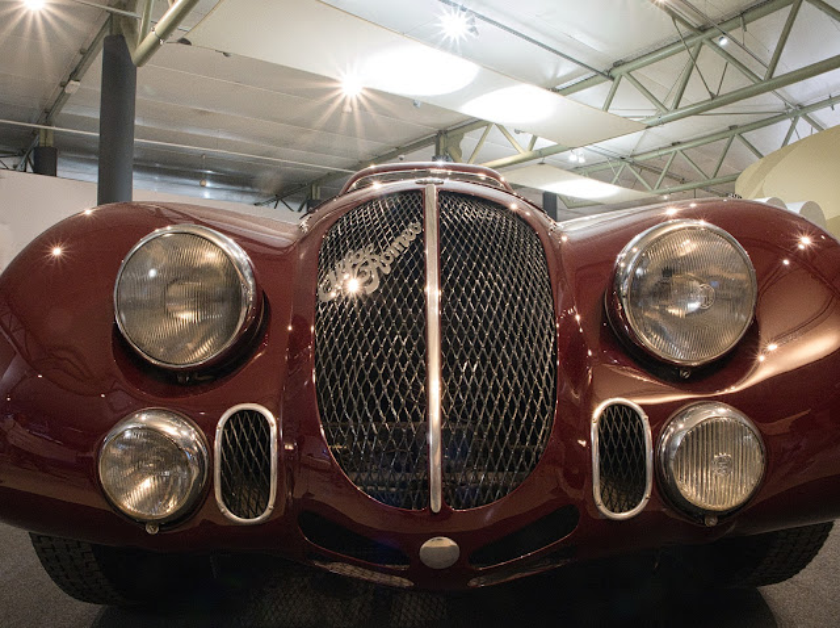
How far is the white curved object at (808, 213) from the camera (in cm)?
383.0
